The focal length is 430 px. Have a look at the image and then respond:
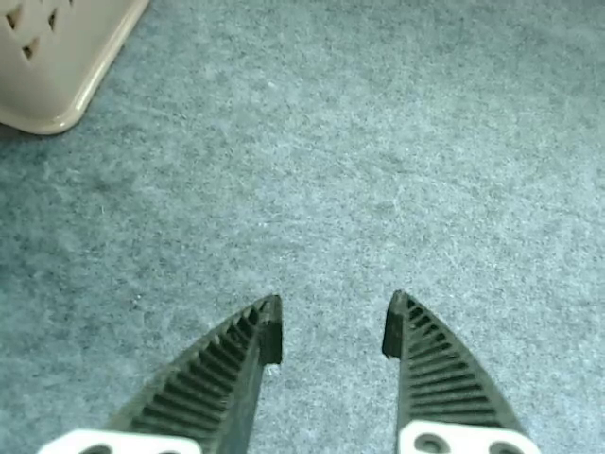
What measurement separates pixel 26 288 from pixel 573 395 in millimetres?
268

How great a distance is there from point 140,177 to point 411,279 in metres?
0.15

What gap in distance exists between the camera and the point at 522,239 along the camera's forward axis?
0.821 feet

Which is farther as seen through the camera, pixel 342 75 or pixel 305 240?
pixel 342 75

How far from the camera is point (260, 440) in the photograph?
184 millimetres

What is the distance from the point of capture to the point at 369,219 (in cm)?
23.2

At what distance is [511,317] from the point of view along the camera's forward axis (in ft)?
0.76

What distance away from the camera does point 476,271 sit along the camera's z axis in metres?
0.24

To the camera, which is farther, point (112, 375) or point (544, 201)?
point (544, 201)

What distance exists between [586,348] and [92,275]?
0.838ft

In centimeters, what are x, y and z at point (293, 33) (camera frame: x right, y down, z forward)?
(-1.3, -11.9, 26.3)

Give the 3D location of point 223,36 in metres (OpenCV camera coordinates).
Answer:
(-0.054, -0.112, 0.251)

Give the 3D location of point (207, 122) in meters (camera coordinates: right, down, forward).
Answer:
(-0.058, -0.056, 0.229)

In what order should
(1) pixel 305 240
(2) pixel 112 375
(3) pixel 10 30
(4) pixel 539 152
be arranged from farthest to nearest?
(4) pixel 539 152 → (1) pixel 305 240 → (2) pixel 112 375 → (3) pixel 10 30

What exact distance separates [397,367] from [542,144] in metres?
0.18

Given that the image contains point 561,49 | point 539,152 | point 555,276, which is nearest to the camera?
point 555,276

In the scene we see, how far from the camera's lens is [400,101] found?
0.867 ft

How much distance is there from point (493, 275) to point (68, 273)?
21.4 cm

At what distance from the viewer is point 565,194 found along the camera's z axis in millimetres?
270

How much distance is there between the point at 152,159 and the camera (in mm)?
215

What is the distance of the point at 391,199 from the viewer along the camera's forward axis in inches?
9.42

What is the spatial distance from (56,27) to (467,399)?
0.676 ft

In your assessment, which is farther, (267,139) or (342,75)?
(342,75)
